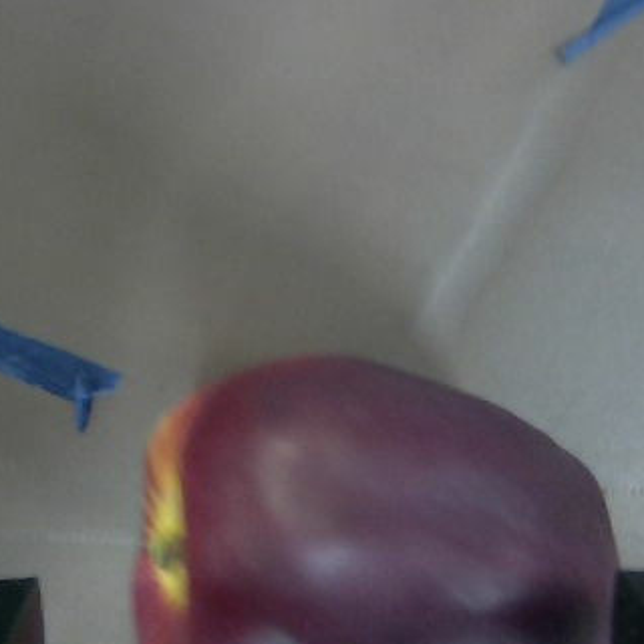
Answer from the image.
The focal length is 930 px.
With respect to the gripper tips, the lateral displacement of the maroon apple is 8 millimetres right.
The depth of the maroon apple is 152 millimetres.
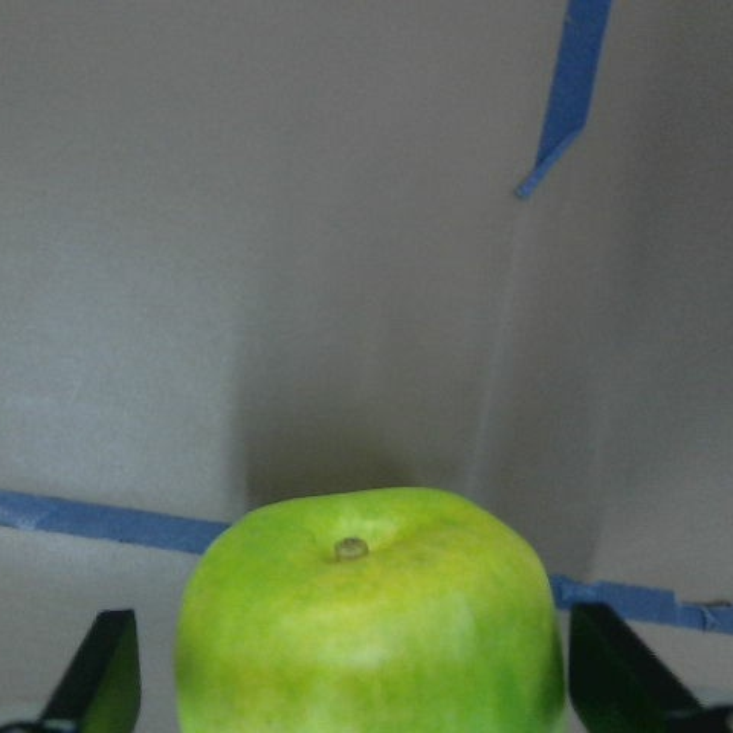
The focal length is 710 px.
With respect to the gripper tips, the lateral displacement of the green apple is 4 millimetres right.
The depth of the green apple is 130 millimetres.
